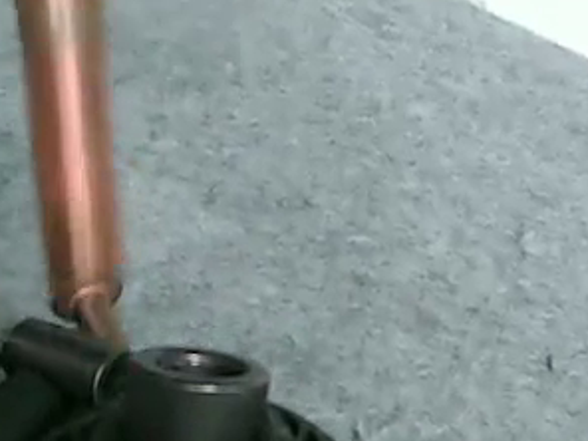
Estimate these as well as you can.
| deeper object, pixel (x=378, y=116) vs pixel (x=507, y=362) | Pixel (x=378, y=116) |
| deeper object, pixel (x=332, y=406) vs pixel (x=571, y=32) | Pixel (x=571, y=32) |
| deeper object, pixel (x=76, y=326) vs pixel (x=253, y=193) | Pixel (x=253, y=193) |
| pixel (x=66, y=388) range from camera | 9 inches |
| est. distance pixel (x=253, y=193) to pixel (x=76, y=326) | 4 inches |
